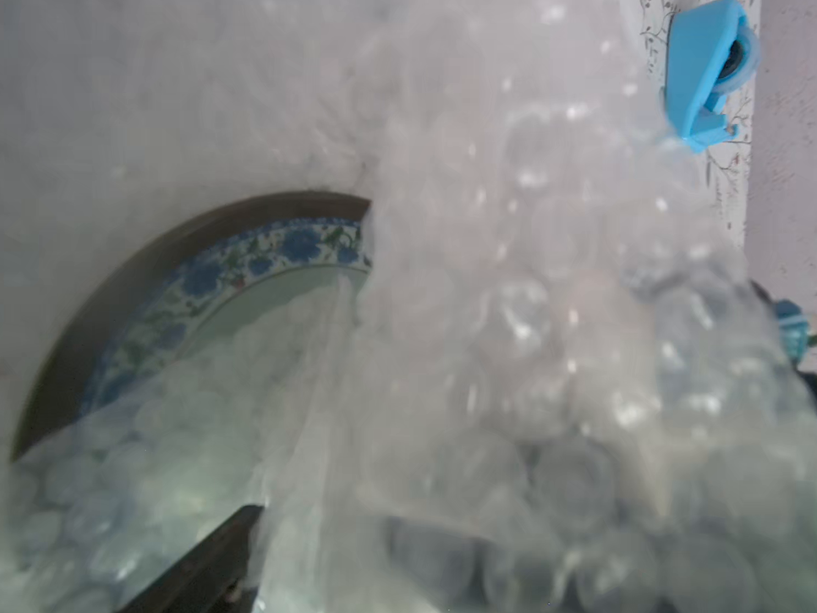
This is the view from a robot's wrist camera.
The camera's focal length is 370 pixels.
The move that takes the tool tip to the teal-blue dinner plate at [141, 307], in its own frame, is 9 centimeters left, 4 centimeters up and 3 centimeters forward.
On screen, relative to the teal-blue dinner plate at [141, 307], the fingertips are lower.
